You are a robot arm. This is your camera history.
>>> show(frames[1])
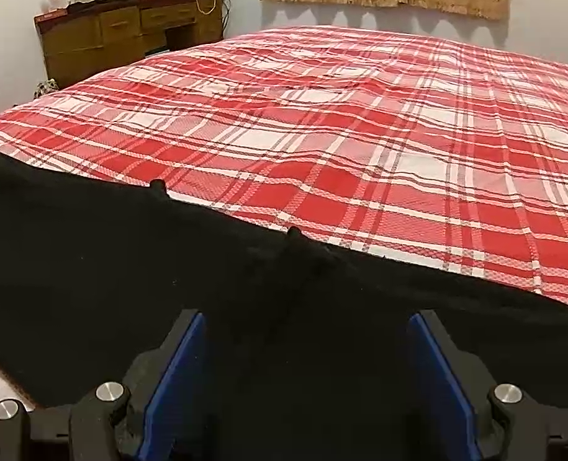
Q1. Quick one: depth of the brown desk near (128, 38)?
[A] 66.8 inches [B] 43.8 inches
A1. [A] 66.8 inches

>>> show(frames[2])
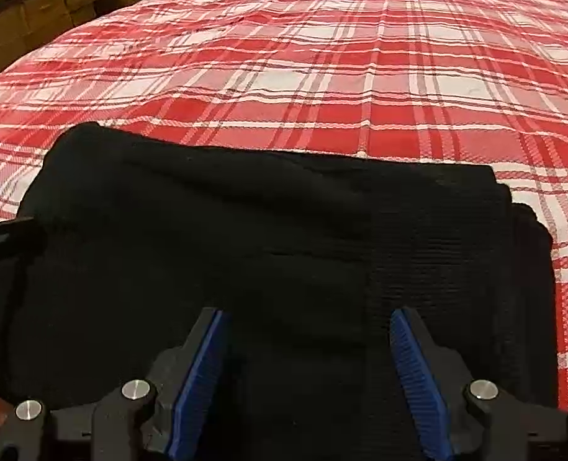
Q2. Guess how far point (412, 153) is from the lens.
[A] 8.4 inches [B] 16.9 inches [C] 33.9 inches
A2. [A] 8.4 inches

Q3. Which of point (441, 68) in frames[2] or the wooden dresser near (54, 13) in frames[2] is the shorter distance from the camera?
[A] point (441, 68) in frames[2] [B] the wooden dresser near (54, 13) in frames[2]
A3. [A] point (441, 68) in frames[2]

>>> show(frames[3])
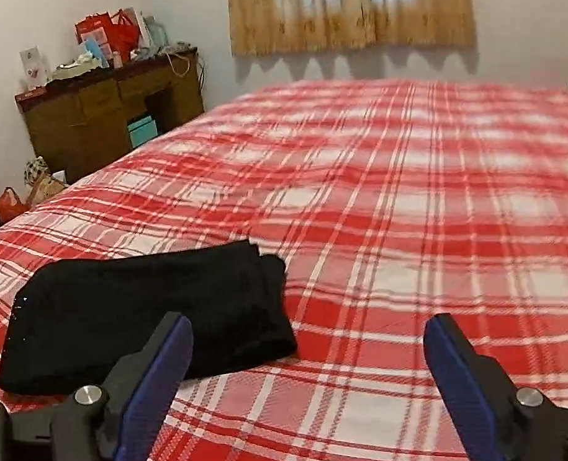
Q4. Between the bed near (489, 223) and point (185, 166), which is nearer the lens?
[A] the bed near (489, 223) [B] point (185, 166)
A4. [A] the bed near (489, 223)

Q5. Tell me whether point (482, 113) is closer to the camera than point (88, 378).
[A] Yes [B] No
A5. [B] No

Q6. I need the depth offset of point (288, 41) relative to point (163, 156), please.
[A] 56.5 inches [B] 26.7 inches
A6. [A] 56.5 inches

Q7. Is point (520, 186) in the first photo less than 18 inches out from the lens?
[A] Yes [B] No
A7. [A] Yes

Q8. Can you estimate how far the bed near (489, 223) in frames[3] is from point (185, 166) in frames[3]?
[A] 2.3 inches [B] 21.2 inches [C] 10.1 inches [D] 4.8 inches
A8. [B] 21.2 inches

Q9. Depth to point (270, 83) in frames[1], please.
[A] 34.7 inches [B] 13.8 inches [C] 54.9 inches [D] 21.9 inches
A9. [D] 21.9 inches

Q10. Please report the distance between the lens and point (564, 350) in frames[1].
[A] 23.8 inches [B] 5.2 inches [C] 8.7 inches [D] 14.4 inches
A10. [B] 5.2 inches

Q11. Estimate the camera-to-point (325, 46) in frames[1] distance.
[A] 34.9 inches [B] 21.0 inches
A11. [A] 34.9 inches

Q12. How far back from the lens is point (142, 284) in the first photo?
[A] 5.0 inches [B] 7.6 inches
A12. [B] 7.6 inches

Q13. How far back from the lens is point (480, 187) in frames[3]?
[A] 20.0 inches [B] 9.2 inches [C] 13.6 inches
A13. [A] 20.0 inches

